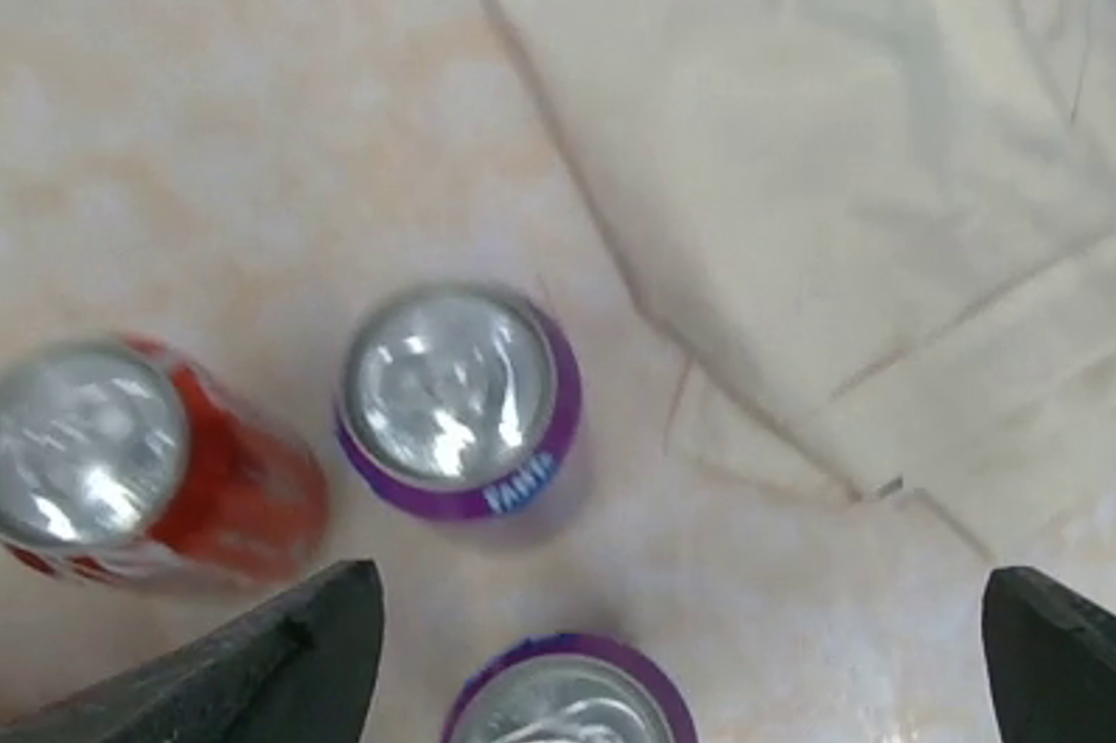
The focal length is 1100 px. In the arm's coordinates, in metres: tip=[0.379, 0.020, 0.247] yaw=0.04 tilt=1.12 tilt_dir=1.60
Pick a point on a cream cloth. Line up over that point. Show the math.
Cream cloth: pixel (856, 121)
Spot straight below the gripper: (664, 669)
Error right in the image: about 0.061 m
Error up in the image: about 0.181 m
Image right, in the arm's axes = (cos(yaw), sin(yaw)) = (cos(0.04), sin(0.04)) = (0.999, 0.040)
Image up, in the arm's axes = (-sin(yaw), cos(yaw)) = (-0.040, 0.999)
Move = error right * image right + error up * image up = 0.061 * (0.999, 0.040) + 0.181 * (-0.040, 0.999) = (0.054, 0.183) m
New position = tip + move = (0.379, 0.020) + (0.054, 0.183) = (0.433, 0.203) m
Length of the move = sqrt(0.054^2 + 0.183^2) = 0.191 m
Lined up already (within 0.02 m)? 0.191 >= 0.02, so no
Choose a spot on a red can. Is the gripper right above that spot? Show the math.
Red can: pixel (113, 464)
Spot straight below the gripper: (664, 669)
Error right in the image: about -0.135 m
Error up in the image: about 0.042 m
Image right, in the arm's axes = (cos(yaw), sin(yaw)) = (cos(0.04), sin(0.04)) = (0.999, 0.040)
Image up, in the arm's axes = (-sin(yaw), cos(yaw)) = (-0.040, 0.999)
Move = error right * image right + error up * image up = -0.135 * (0.999, 0.040) + 0.042 * (-0.040, 0.999) = (-0.137, 0.037) m
New position = tip + move = (0.379, 0.020) + (-0.137, 0.037) = (0.242, 0.057) m
Length of the move = sqrt((-0.137)^2 + 0.037^2) = 0.142 m
Lined up (within 0.02 m)? 0.142 >= 0.02, so no
